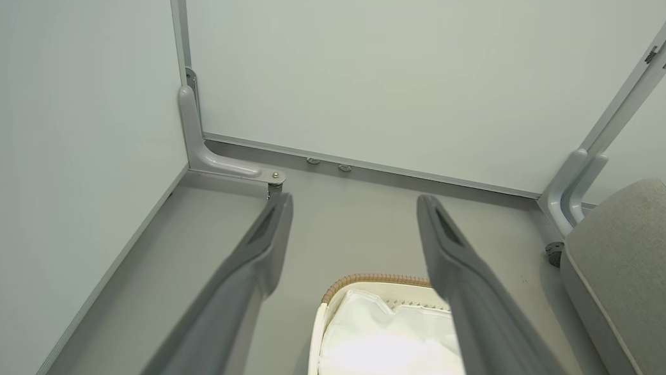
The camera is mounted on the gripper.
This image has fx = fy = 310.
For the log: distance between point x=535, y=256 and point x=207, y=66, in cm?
Approximately 90.0 centimetres.

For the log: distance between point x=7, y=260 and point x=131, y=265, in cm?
Approximately 28.8 centimetres.

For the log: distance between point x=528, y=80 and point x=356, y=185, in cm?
Approximately 47.3 centimetres.

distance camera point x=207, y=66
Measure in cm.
I'd estimate 67.9 centimetres.

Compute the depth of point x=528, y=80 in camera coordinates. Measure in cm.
Roughly 65.8 centimetres.

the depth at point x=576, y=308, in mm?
That's 599 millimetres.

